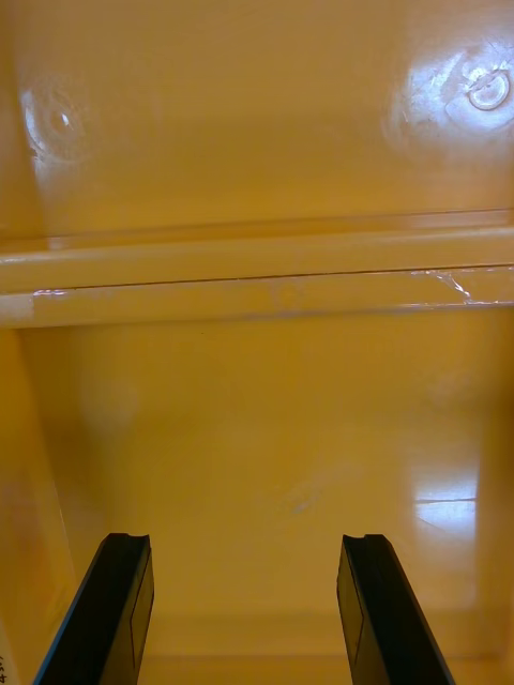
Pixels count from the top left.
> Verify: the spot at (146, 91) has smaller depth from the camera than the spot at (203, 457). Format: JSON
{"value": true}
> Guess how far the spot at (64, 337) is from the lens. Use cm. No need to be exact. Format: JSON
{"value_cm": 24}
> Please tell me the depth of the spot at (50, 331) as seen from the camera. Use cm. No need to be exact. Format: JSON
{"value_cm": 24}
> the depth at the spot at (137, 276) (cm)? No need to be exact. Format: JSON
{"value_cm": 17}
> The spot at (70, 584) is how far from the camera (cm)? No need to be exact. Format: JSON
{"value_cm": 28}
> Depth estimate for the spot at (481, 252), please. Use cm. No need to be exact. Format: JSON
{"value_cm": 16}
